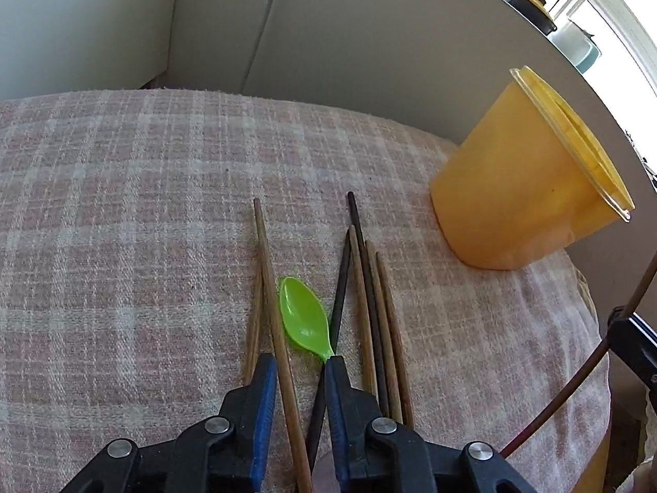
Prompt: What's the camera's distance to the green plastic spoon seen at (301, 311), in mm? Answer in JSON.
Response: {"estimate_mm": 165}

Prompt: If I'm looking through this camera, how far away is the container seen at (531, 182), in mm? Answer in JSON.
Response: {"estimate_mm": 149}

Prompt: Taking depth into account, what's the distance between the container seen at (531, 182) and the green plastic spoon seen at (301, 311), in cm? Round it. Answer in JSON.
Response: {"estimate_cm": 16}

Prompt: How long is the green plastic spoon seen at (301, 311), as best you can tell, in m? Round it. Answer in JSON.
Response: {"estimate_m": 0.04}

